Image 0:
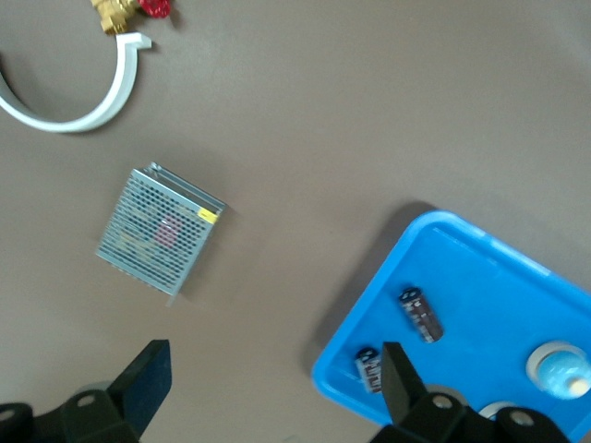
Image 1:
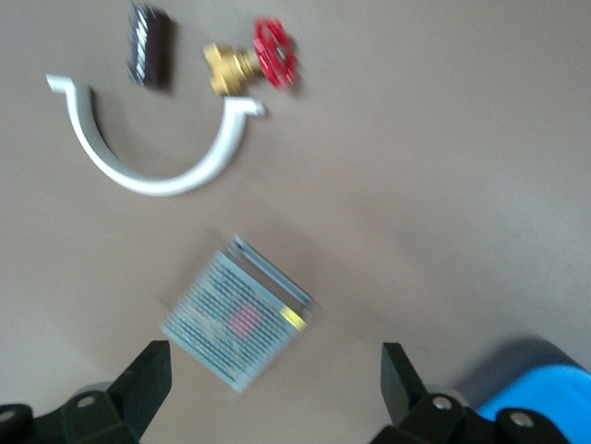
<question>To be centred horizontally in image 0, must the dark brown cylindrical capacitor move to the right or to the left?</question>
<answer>left</answer>
